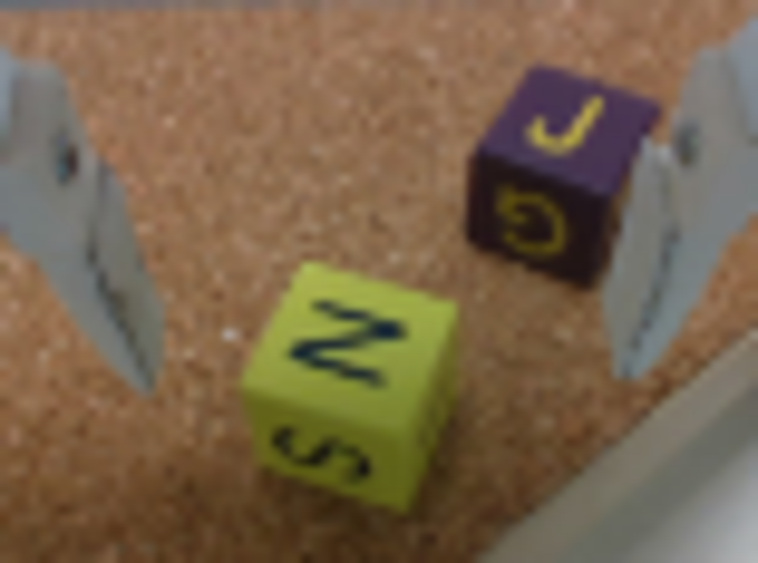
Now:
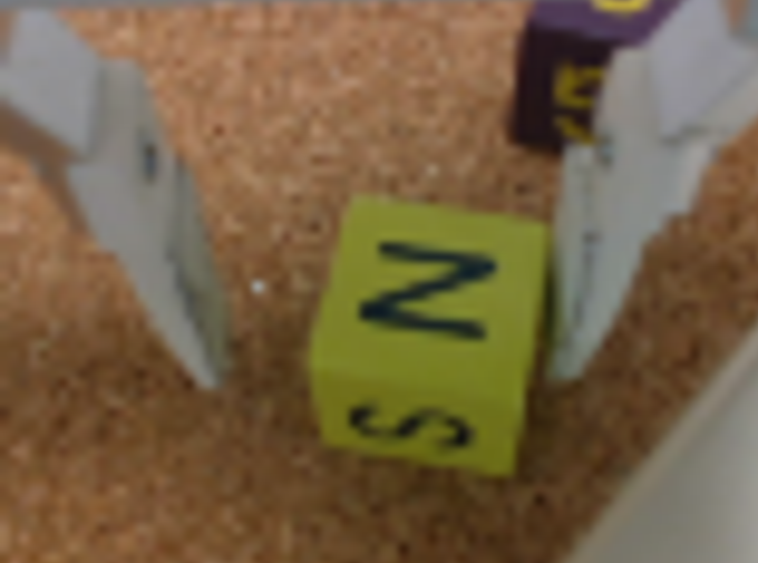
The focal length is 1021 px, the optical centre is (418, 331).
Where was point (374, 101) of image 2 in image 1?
[359, 198]
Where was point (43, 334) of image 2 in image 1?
[50, 347]
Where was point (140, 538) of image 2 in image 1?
[93, 518]
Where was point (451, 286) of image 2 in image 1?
[369, 342]
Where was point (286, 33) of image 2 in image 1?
[299, 135]
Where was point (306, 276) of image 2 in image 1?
hidden
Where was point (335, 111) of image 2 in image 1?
[325, 201]
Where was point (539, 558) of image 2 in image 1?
out of view
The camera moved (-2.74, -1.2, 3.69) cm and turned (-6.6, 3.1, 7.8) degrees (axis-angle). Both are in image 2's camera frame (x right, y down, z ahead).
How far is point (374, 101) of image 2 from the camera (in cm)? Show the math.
Same point in image 1: (359, 198)
Lens distortion: small
Without the rotation = (359, 198) rotated by (6.6, -3.1, -7.8) degrees = (275, 89)
Shift in x = 275 - 374 = -99 px
Pixels from centre = 275 - 418 = -143 px
Depth = (focal length * move right - pixels from centre * move ahead) / shift = (1021 * (-2.74) - (-143) * 3.69) / (-99) = (-2797.54 - (-527.67)) / (-99) = -2269.87 / (-99) = 22.9 cm
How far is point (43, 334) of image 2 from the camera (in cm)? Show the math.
Same point in image 1: (50, 347)
Lens distortion: small
Without the rotation = (50, 347) rotated by (6.6, -3.1, -7.8) degrees = (-17, 283)
Shift in x = -17 - 43 = -60 px
Pixels from centre = -17 - 418 = -435 px
Depth = (focal length * move right - pixels from centre * move ahead) / shift = (1021 * (-2.74) - (-435) * 3.69) / (-60) = (-2797.54 - (-1605.15)) / (-60) = -1192.39 / (-60) = 19.9 cm
